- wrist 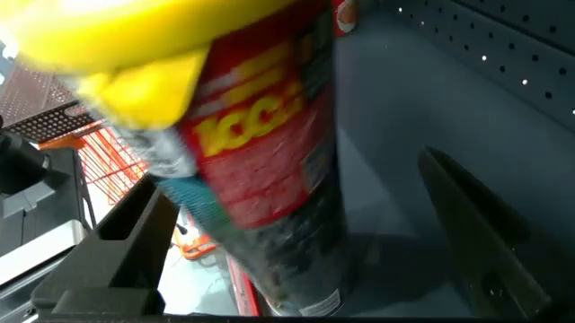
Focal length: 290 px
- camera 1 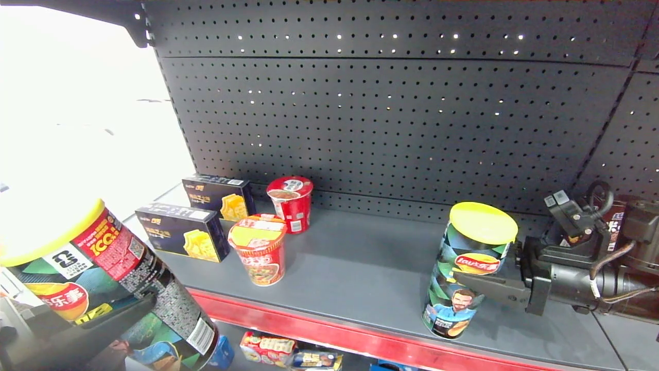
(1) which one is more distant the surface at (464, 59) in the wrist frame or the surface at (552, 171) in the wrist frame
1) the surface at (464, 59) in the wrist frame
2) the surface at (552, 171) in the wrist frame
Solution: 1)
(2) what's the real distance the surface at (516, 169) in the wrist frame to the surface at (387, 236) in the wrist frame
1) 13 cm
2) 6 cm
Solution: 1)
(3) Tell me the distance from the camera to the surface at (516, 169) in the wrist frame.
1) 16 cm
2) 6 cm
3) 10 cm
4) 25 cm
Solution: 4)
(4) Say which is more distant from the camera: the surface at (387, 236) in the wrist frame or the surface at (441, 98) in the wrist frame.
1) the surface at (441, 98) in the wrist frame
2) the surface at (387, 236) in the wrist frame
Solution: 1)
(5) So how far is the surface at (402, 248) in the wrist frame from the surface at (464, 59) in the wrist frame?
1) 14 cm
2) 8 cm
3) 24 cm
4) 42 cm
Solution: 3)
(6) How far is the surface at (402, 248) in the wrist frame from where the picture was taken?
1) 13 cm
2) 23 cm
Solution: 2)
